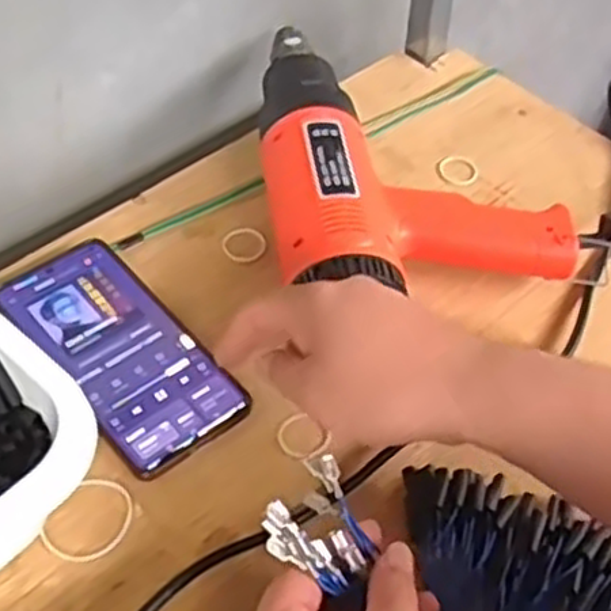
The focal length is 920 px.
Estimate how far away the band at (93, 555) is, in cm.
47.6
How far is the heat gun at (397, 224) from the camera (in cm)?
62.8
